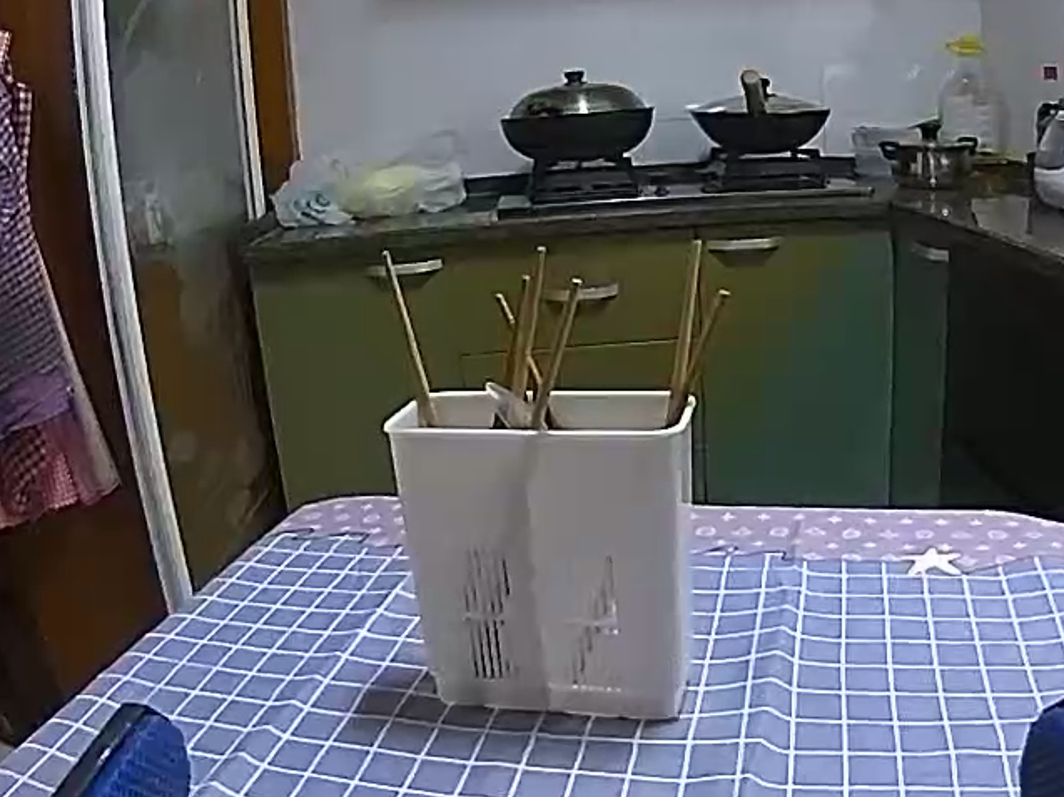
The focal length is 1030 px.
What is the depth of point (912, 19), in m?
2.355
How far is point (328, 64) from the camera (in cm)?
231.1
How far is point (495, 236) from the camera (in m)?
1.936
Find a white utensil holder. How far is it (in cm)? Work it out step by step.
Location: (550, 542)
Opposite edges: (410, 553), (687, 553)
Span in the image = 687 − 410 = 277 px
Actual span ≈ 13.9 cm
Depth = focal length × actual span / span in the image = 1030 × 13.9 / 277 = 51.7 cm
